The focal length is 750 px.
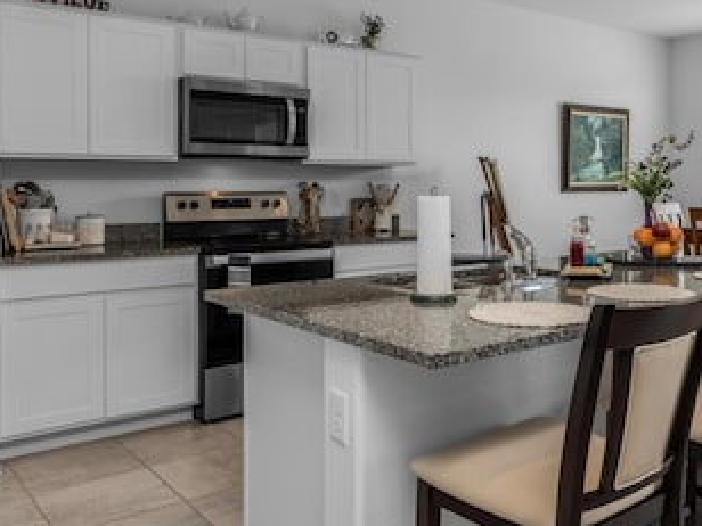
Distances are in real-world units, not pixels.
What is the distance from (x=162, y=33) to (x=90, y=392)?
5.97 feet

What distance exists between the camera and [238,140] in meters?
4.24

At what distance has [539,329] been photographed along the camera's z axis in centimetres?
167

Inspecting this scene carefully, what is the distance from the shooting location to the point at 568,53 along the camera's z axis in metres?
6.25

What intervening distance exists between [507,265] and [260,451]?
0.95 metres

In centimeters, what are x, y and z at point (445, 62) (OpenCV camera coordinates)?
(72, -152, 553)

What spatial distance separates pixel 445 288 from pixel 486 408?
0.34m

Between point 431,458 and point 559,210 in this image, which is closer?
point 431,458

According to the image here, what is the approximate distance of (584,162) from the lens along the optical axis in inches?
252

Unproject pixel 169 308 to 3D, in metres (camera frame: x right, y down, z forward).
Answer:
(-0.87, 0.21, 3.96)

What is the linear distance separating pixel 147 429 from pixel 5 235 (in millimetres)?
1153

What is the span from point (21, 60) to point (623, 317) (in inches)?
128

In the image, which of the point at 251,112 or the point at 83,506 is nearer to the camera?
the point at 83,506

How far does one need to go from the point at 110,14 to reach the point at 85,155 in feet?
2.34

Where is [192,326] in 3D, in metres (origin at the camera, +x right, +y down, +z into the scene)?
(-0.77, 0.31, 4.02)

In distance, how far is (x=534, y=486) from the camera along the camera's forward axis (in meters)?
1.57

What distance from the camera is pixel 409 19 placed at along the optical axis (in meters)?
5.30

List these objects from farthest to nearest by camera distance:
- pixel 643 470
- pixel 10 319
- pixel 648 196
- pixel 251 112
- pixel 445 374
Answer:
pixel 251 112
pixel 10 319
pixel 648 196
pixel 445 374
pixel 643 470

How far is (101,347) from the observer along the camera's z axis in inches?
150

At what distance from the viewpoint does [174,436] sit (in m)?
3.93

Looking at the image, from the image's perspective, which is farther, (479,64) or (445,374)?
(479,64)

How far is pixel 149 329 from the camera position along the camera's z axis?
3918mm

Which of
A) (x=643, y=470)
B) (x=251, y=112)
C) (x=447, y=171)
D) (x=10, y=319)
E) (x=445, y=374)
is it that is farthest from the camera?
(x=447, y=171)
